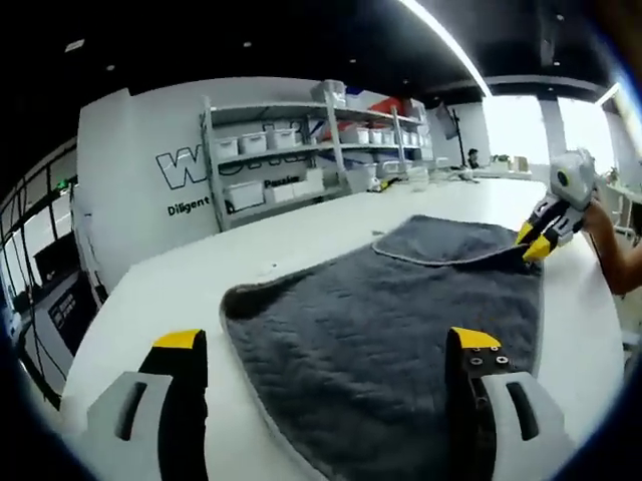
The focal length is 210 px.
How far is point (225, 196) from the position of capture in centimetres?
217.1

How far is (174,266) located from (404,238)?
634 mm

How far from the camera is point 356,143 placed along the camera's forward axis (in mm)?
2816

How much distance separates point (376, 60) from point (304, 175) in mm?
2457

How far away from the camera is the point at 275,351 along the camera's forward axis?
0.602ft

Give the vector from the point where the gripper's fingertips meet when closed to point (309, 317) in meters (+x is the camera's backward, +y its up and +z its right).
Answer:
(-0.109, -0.039, -0.015)

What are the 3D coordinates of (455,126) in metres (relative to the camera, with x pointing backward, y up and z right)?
(-1.548, 1.089, 1.263)

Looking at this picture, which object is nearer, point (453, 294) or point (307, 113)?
point (453, 294)

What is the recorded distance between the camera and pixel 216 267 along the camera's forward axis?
0.46 metres

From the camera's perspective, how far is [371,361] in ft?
0.52

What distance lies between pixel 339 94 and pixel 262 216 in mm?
2019

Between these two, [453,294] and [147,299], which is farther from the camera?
[147,299]

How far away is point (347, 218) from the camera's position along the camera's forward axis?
27.04 inches

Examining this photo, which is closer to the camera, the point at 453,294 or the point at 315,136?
the point at 453,294

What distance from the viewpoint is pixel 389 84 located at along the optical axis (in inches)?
138.67

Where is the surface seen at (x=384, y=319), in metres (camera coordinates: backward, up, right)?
(-0.207, -0.084, 0.063)

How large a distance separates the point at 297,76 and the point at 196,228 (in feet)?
9.06

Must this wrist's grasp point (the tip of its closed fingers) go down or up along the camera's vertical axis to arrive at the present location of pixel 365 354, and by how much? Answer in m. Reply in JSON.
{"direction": "down", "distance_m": 0.051}

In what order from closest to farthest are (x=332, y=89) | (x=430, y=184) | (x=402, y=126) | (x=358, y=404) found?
(x=358, y=404), (x=430, y=184), (x=332, y=89), (x=402, y=126)

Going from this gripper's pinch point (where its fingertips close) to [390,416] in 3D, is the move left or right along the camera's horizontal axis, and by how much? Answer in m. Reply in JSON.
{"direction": "right", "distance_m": 0.047}

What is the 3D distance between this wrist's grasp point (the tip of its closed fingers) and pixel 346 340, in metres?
0.08

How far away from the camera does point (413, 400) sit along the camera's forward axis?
11.0cm

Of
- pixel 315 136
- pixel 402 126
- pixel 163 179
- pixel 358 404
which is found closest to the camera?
pixel 358 404

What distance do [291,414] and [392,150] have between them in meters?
4.67

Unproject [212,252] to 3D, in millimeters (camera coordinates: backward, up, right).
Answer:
(-596, -39, -351)

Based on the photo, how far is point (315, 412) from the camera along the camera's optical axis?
0.12 meters

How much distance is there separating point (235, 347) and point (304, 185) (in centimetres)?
246.1
